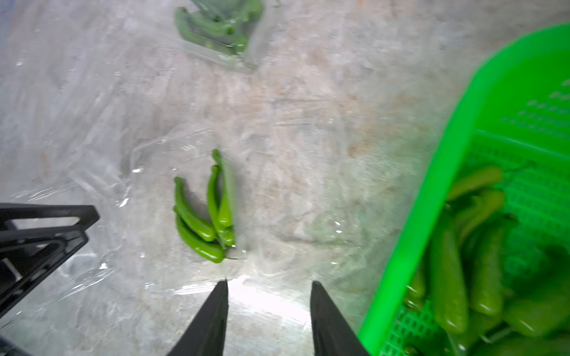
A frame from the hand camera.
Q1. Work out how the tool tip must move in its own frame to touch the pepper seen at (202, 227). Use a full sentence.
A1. In the gripper frame, the offset from the fingertips to the pepper seen at (202, 227) is 9 centimetres left, 8 centimetres down and 14 centimetres forward.

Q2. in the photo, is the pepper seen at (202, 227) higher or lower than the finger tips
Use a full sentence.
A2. The pepper seen at (202, 227) is higher in the photo.

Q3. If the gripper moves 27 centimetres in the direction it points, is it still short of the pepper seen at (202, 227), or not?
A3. nope

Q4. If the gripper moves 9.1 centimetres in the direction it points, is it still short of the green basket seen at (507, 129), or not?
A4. yep

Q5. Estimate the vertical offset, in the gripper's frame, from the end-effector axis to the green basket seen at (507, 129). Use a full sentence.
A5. The up/down move of the end effector in its own frame that lines it up with the green basket seen at (507, 129) is 4 centimetres up.

